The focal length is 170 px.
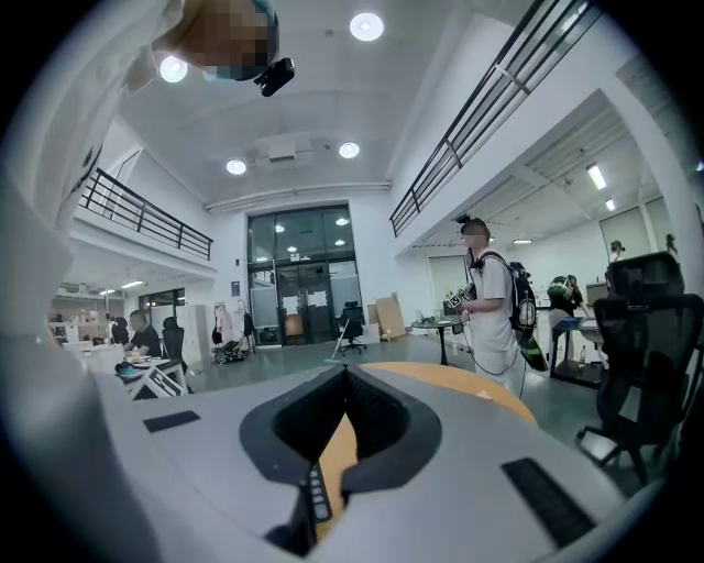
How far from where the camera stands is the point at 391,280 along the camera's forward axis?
14.934ft

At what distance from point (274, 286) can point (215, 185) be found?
3.62 metres

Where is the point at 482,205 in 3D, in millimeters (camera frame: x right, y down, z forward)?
(2379, -1375, 2435)

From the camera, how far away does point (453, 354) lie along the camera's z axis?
89.56 inches

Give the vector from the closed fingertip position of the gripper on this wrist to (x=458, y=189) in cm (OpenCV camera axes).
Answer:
(159.0, -140.8, 195.7)

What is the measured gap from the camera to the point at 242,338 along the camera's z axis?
11.893 ft

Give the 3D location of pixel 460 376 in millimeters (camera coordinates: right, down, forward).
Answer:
(475, 425, 595)

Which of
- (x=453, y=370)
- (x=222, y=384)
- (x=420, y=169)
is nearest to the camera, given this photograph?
(x=453, y=370)

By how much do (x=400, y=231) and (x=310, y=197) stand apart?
290.8cm

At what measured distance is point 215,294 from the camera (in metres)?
4.02

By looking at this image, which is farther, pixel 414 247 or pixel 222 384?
pixel 414 247

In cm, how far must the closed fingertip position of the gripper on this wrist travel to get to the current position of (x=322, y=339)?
466.9

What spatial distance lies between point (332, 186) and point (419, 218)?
2845mm

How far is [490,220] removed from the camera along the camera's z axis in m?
3.04

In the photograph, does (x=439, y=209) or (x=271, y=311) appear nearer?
(x=439, y=209)

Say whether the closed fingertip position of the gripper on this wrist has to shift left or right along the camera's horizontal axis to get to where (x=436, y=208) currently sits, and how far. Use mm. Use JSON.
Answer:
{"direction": "right", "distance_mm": 1520}

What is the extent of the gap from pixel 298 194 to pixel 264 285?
9.708 feet

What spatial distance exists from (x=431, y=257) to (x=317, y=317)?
379.4cm

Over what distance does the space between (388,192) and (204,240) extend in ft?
19.43

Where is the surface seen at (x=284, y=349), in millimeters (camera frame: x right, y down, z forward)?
(-1812, 1845, 4077)

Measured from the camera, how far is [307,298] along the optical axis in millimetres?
4569

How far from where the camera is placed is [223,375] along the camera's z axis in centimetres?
235.7

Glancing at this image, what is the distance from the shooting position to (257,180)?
159.52 inches

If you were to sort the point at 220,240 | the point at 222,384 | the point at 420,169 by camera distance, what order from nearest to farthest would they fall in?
the point at 222,384
the point at 420,169
the point at 220,240

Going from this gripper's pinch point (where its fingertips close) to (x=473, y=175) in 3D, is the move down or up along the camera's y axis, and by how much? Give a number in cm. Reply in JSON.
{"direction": "up", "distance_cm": 145.6}

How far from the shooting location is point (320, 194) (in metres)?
4.79
